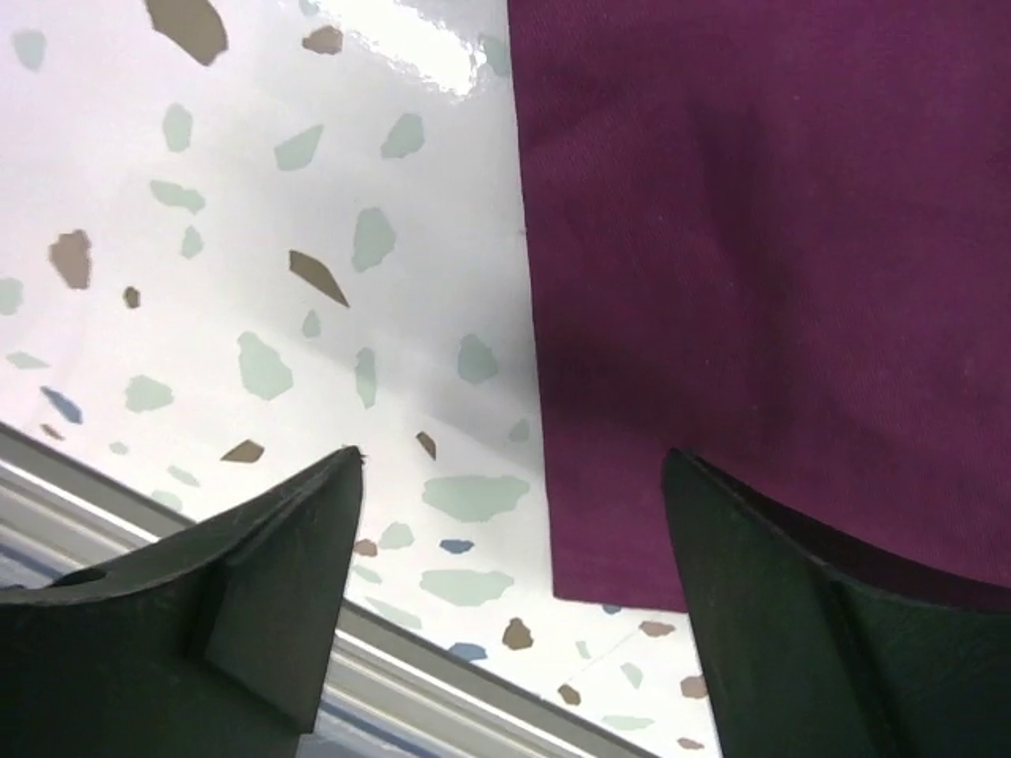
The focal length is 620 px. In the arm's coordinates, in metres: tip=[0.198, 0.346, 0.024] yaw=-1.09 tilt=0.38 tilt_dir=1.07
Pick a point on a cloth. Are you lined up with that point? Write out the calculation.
Cloth: pixel (766, 185)
Where the gripper would land: (528, 418)
Error right in the picture ~ 0.047 m
Error up in the picture ~ 0.064 m
Picture right, in the arm's axes = (cos(yaw), sin(yaw)) = (cos(-1.09), sin(-1.09)) = (0.462, -0.887)
Picture up, in the arm's axes = (-sin(yaw), cos(yaw)) = (0.887, 0.462)
Move = error right * picture right + error up * picture up = 0.047 * (0.462, -0.887) + 0.064 * (0.887, 0.462) = (0.078, -0.012) m
Goal = tip + move = (0.198, 0.346) + (0.078, -0.012) = (0.276, 0.334) m
Distance to move = sqrt(0.078**2 + (-0.012)**2) = 0.079 m
Lined up (within 0.02 m)? 0.079 >= 0.02, so no
